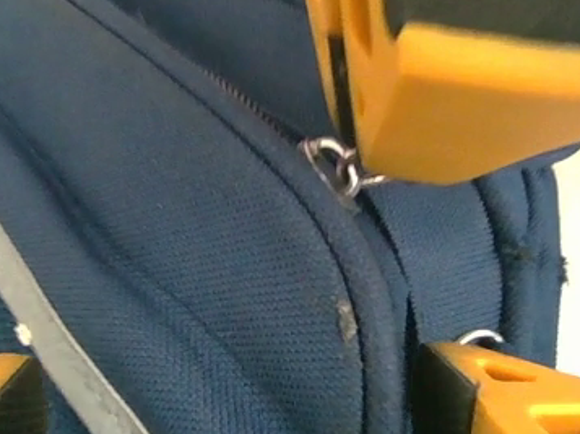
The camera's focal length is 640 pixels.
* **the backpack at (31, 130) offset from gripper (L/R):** 4.5 centimeters to the left
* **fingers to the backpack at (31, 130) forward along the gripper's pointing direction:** 6.1 centimeters
